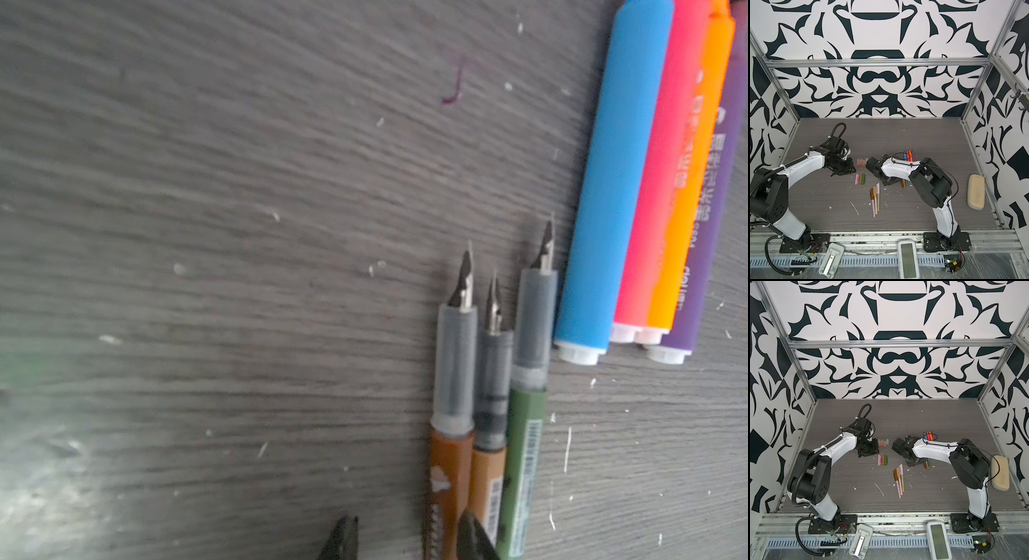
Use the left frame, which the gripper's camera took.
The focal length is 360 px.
Operator: Tell me if the brown pen at (448,476) is further right than the fingers. Reply YES or NO.
Robot: YES
Operator: Would the gripper still be short of the bright pens at (645,184) after advancing 7 centimeters in the direction it points? Reply YES or NO.
Robot: NO
Operator: Along the hand's up/down axis, how far is the bright pens at (645,184) from the gripper's pointing line?
Robot: up 7.4 centimeters
Operator: Guess how far the brown pen at (448,476) is from the lens.
Robot: 9.8 centimeters
